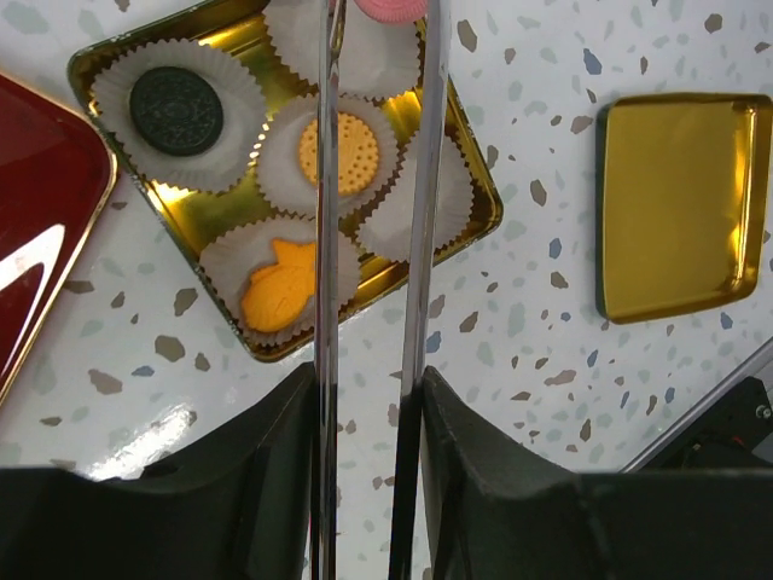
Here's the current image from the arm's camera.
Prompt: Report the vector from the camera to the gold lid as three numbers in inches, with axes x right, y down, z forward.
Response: 9.6, -2.9, 15.6

